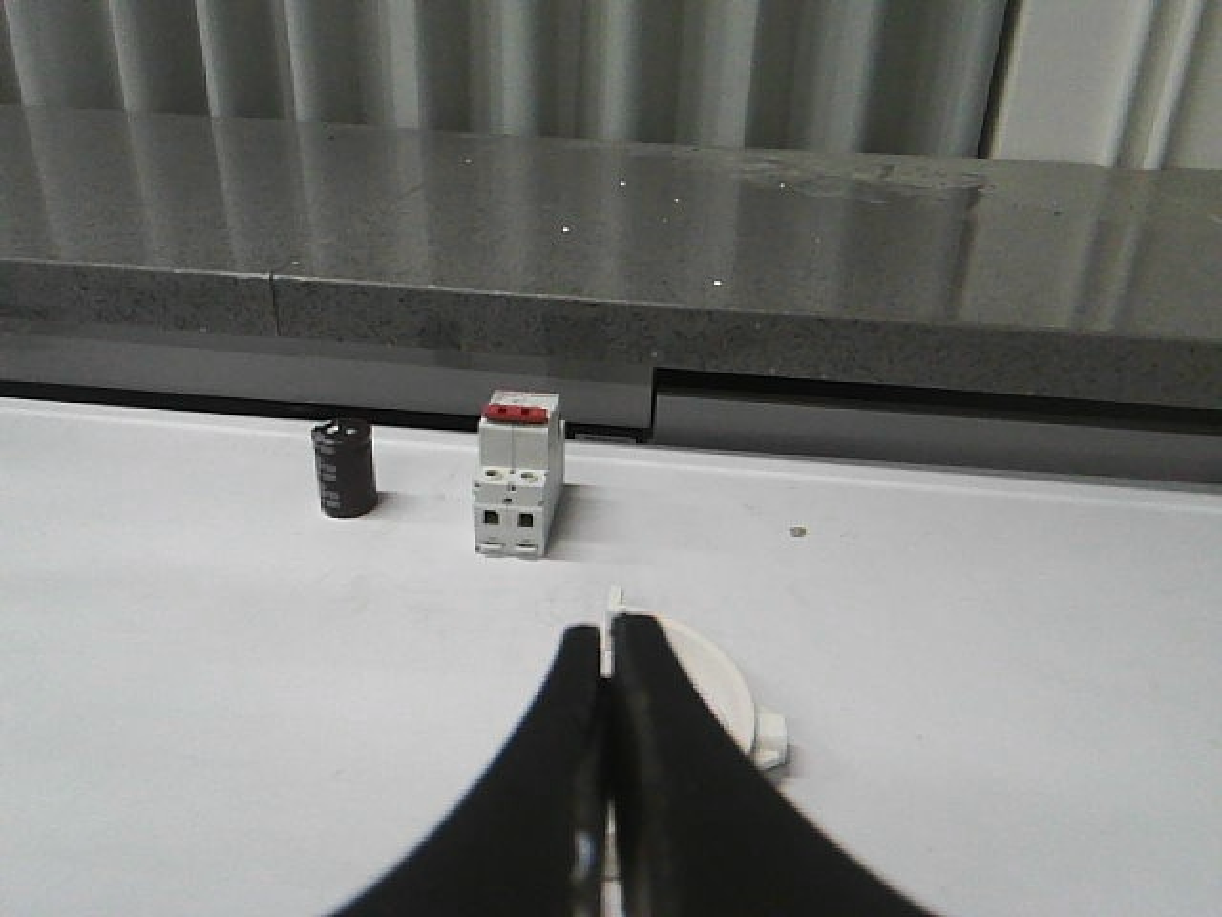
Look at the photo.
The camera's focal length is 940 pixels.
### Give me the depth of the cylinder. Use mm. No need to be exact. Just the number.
492

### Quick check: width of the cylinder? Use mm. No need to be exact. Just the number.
27

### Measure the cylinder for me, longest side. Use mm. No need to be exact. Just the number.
53

